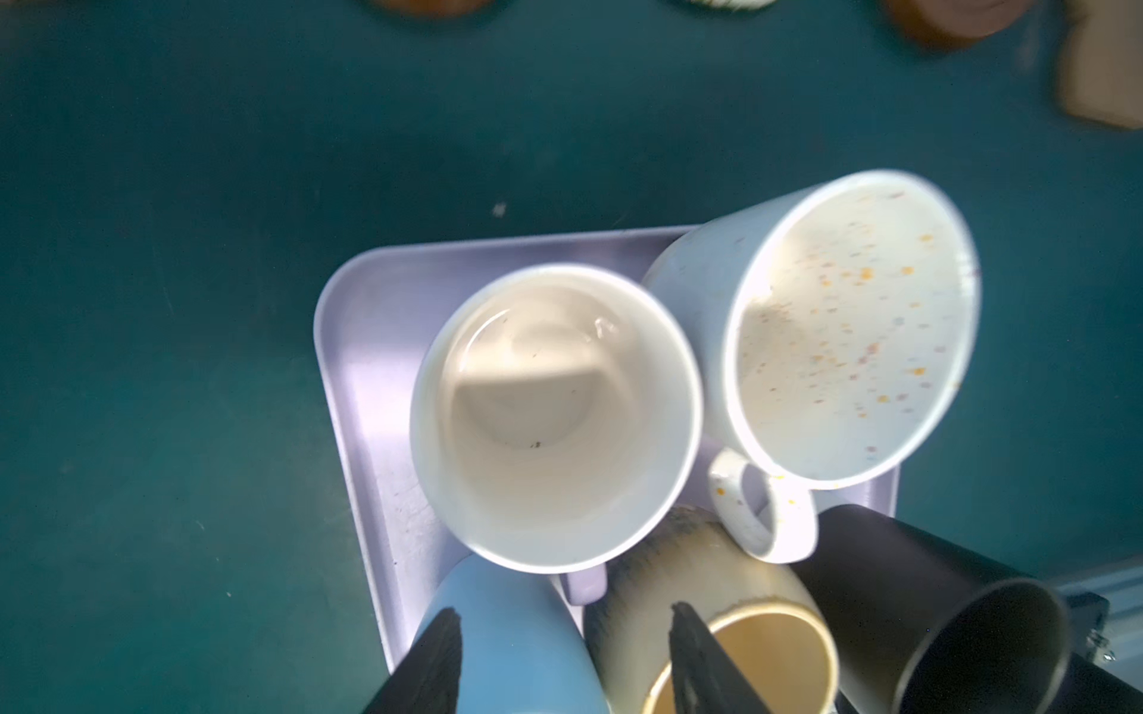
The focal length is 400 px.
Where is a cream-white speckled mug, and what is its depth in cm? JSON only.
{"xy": [846, 328], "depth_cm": 16.1}
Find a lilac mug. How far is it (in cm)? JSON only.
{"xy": [558, 420], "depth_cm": 19.8}
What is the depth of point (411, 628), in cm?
21.3
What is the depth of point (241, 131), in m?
0.16
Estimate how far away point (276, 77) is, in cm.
15.6
